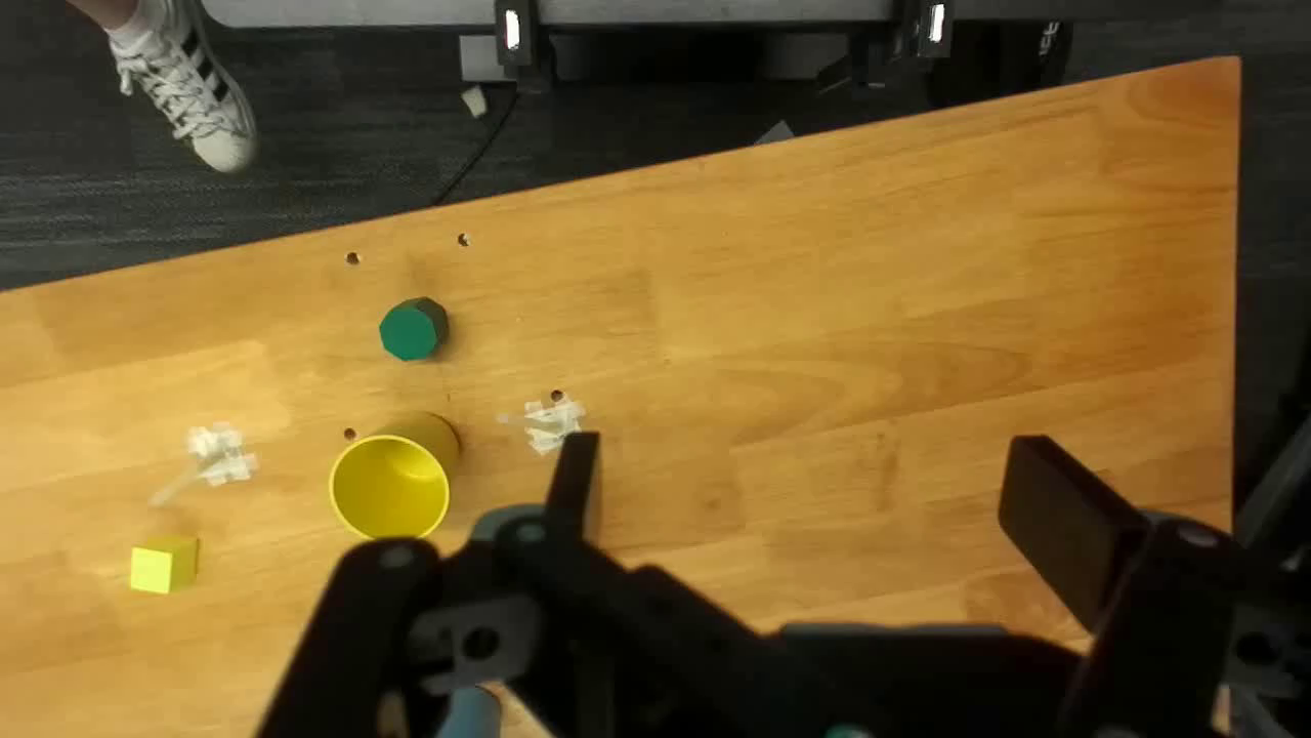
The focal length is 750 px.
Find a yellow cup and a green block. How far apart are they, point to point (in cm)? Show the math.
Yellow cup: at (389, 483), depth ≈ 55.6 cm
Green block: at (412, 326), depth ≈ 51.0 cm
Difference across the image ≈ 11.7 cm
Depth difference = 55.6 - 51.0 = 4.6 cm
Total distance = √(difference across the image² + depth difference²) = √(11.7² + 4.6²) = 12.6 cm
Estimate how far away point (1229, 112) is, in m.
0.529
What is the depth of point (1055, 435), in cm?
58.6
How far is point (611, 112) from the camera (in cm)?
119.7
